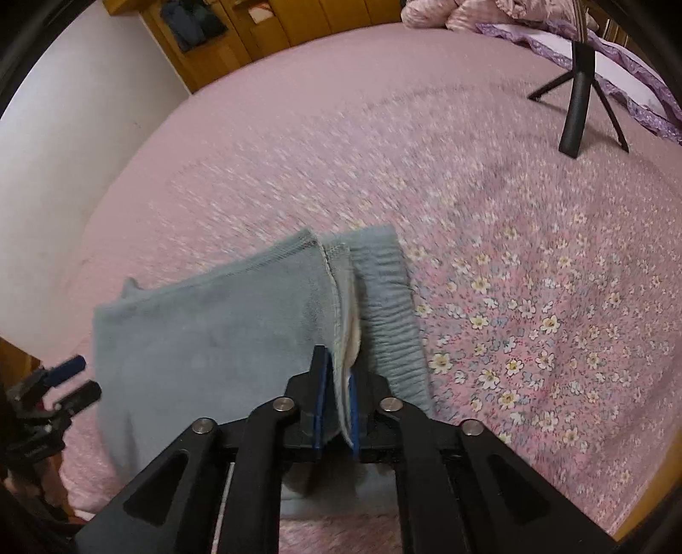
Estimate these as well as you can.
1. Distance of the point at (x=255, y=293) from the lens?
15.5 cm
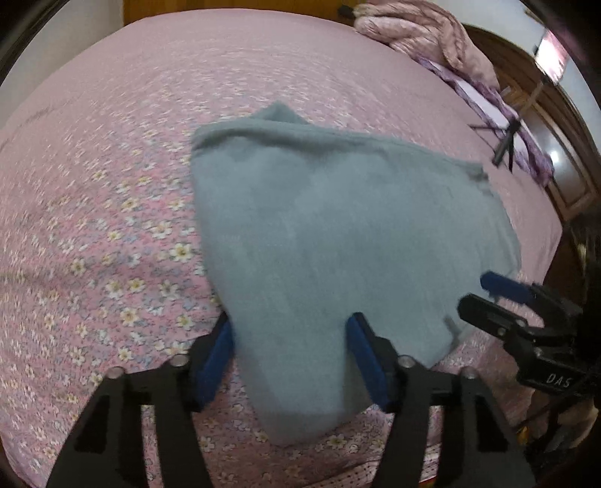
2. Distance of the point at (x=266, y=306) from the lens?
10.2 cm
